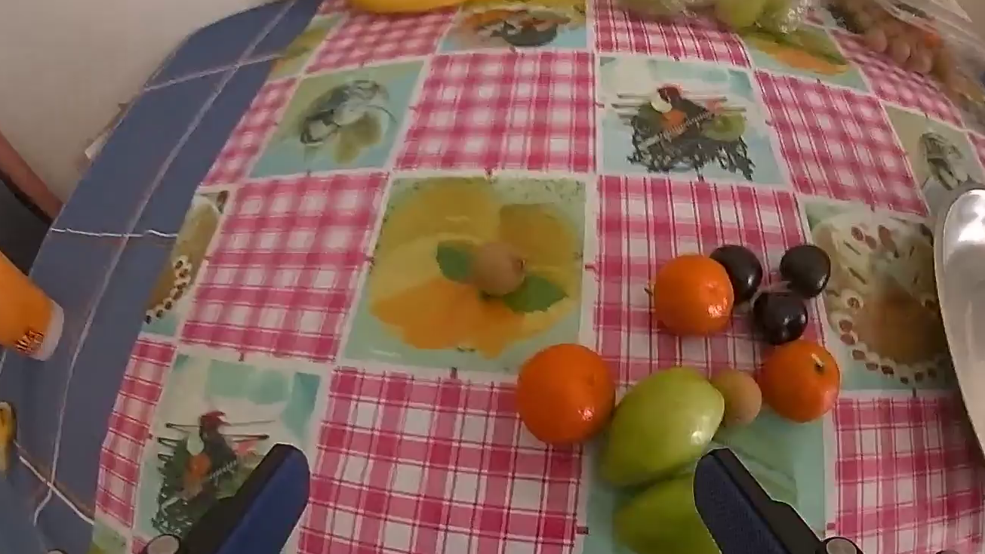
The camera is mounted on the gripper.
Q: how wide would u say the small brown fruit @ (x=496, y=269) is
[1] 0.9 inches
[2] 0.4 inches
A: 1
Q: which is nearer, the small brown fruit @ (x=496, y=269) or the green fruit @ (x=663, y=423)
[1] the green fruit
[2] the small brown fruit
A: 1
